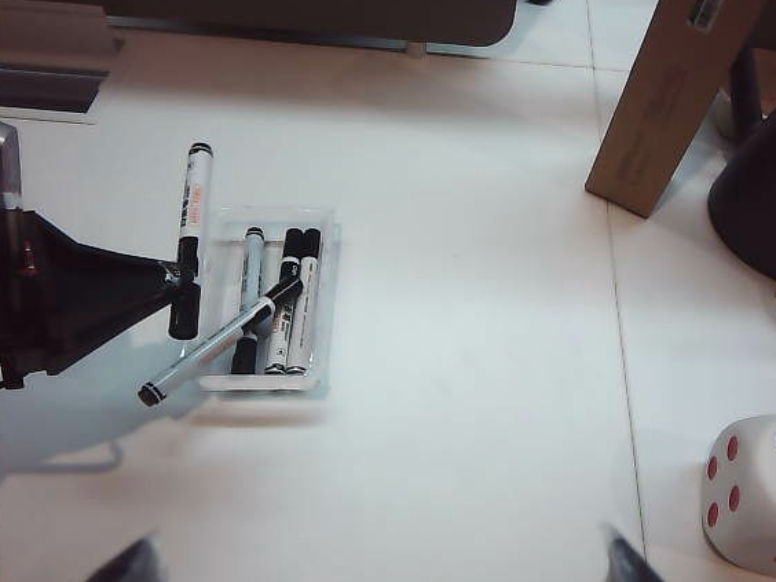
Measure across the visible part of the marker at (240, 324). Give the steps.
Actual size ≈ 14.4 cm
Edges: (142, 401), (298, 280)
Size in the image = √((298 - 142)² + (401 - 280)²) = 197 px
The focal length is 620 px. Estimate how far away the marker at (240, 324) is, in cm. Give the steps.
Distance from the camera = focal length × actual size / size in the image = 620 × 14.4 / 197 = 45.3 cm
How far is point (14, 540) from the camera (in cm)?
40.3
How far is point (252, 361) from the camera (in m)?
0.464
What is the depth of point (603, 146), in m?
0.559
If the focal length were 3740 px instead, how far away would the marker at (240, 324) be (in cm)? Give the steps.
Distance from the camera = focal length × actual size / size in the image = 3740 × 14.4 / 197 = 273.4 cm
